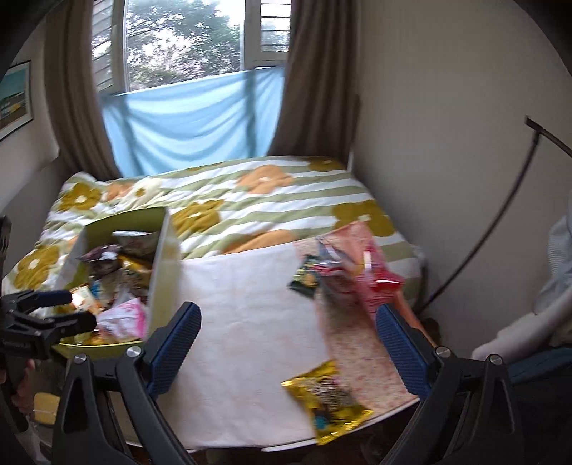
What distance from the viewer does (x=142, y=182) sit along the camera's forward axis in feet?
3.41

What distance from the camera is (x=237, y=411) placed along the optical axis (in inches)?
9.92

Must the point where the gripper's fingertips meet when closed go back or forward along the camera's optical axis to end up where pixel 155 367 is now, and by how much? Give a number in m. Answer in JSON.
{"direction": "back", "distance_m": 0.067}

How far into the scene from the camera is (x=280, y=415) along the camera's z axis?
250 millimetres

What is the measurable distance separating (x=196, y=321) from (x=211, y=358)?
0.874 feet

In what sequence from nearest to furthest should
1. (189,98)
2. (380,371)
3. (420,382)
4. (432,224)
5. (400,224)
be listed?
(420,382)
(380,371)
(432,224)
(400,224)
(189,98)

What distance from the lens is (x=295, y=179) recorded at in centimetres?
110.9

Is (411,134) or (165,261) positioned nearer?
(165,261)

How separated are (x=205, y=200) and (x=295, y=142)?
2.453 ft

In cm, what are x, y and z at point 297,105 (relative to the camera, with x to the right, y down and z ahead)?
(7.1, -84.3, 114.8)

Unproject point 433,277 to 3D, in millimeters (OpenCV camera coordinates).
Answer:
(636, 144, 791)

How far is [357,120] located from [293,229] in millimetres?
920

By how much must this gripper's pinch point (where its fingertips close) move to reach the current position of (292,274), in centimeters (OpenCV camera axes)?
(1.2, 2.7, 32.0)

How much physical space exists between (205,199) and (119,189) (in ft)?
2.19

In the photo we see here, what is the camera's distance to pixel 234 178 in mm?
1105

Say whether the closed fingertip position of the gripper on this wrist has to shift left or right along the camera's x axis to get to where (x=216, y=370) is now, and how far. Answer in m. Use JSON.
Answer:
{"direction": "left", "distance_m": 0.113}

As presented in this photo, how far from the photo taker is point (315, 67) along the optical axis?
98.6 cm

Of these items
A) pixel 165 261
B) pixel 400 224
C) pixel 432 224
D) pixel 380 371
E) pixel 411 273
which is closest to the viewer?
pixel 380 371

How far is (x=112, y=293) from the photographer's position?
1.066 ft

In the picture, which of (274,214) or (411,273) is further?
(274,214)

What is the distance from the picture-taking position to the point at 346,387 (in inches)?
9.79

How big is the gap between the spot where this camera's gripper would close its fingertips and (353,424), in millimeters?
237

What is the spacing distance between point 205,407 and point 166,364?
0.28m

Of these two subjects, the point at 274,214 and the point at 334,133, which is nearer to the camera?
the point at 274,214

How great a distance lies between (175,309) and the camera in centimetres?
36.7

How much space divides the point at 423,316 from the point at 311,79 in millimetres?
1415

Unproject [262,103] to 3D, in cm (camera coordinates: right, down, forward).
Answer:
(-16.1, -96.6, 128.4)
